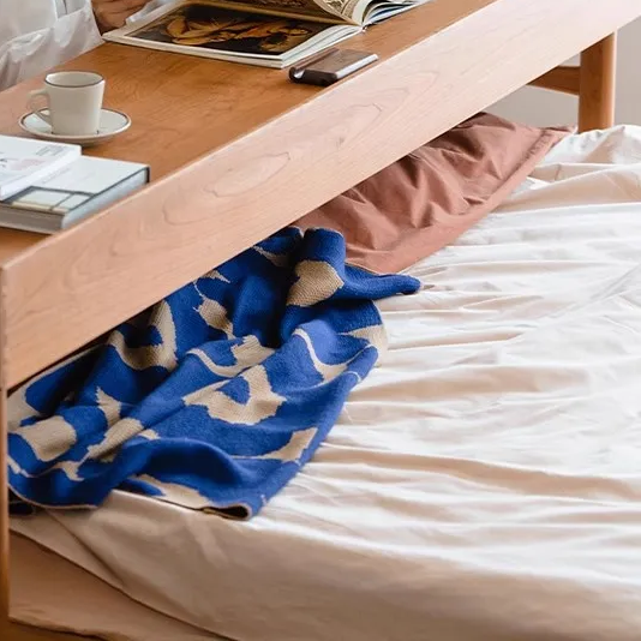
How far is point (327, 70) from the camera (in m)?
4.675
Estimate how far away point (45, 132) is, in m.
4.402
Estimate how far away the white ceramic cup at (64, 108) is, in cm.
435.6
